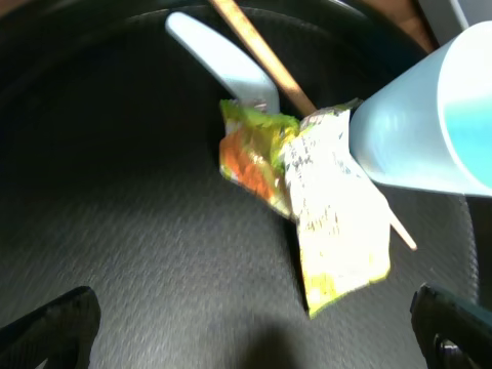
> Measure the gap from the fingertips to the light blue cup at 460,129. (Unit: cm) Digits only.
16.7
> Measure the gap from the fingertips to the round black tray at 82,198. (Unit: cm) Digits only.
11.2
